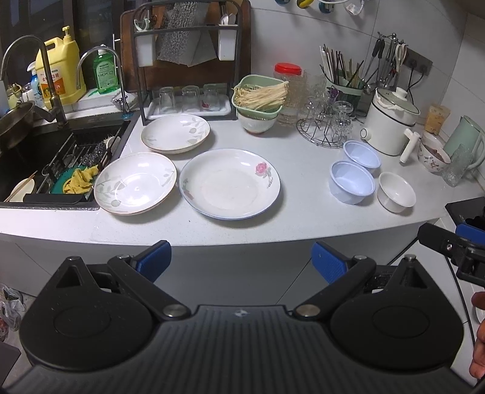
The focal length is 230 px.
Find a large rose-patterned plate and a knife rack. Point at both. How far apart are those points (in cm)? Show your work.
Large rose-patterned plate: at (229, 183), depth ≈ 48.6 cm
Knife rack: at (185, 55), depth ≈ 52.4 cm
Gap in the image plane ≈ 37.4 cm
Depth gap = 52.4 − 48.6 = 3.8 cm
Straight-line distance = √(gap in the image plane² + depth gap²) = √(37.4² + 3.8²) = 37.6 cm
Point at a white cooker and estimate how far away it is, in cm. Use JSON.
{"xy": [391, 124], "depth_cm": 57.5}
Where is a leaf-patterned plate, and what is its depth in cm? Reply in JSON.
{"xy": [135, 182], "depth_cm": 47.0}
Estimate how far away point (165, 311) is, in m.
0.059
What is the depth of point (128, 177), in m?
0.474
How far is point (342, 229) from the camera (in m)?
0.429
